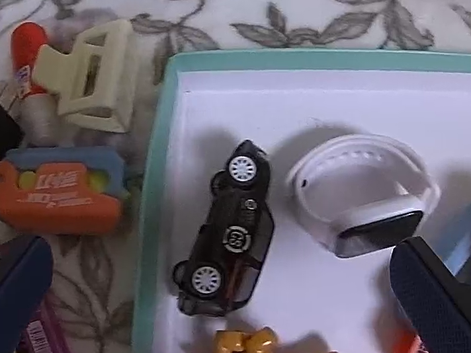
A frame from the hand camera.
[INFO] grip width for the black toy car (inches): 1.0
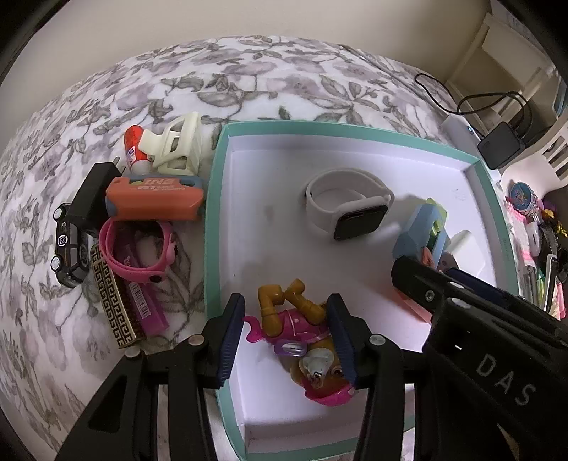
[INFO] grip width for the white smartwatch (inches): 2.2
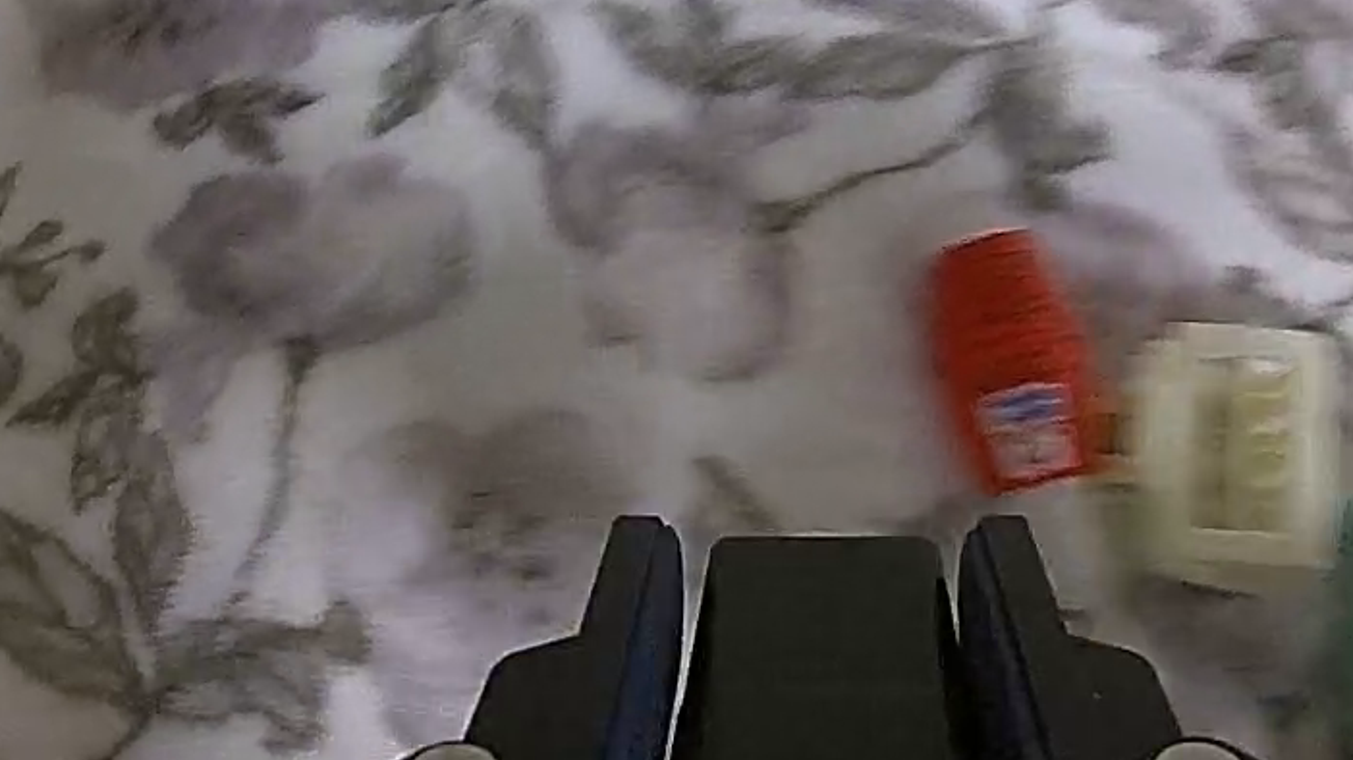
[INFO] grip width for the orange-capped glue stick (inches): 1.2
